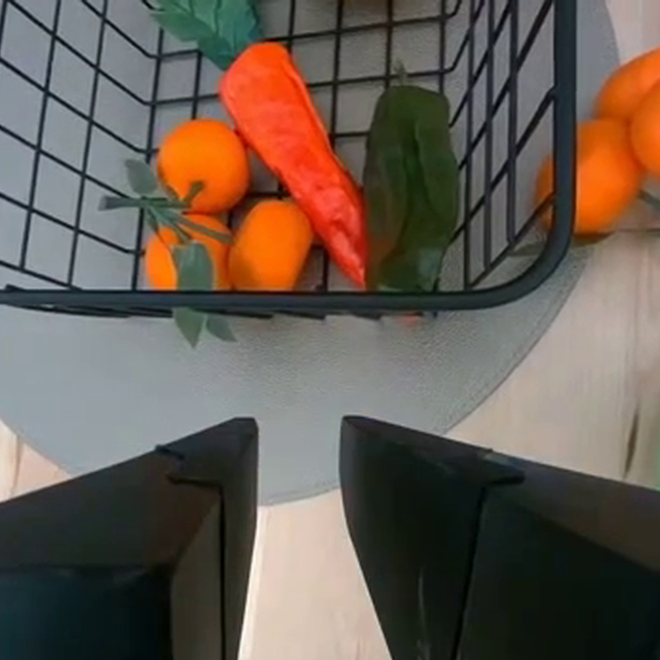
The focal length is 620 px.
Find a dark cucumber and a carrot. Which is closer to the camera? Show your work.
Dark cucumber: pixel (409, 175), depth ≈ 22.2 cm
Carrot: pixel (295, 139), depth ≈ 27.3 cm
Comparison: 22.2 < 27.3
Closer: dark cucumber
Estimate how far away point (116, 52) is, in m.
0.354
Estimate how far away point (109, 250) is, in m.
0.333
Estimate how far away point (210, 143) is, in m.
0.277
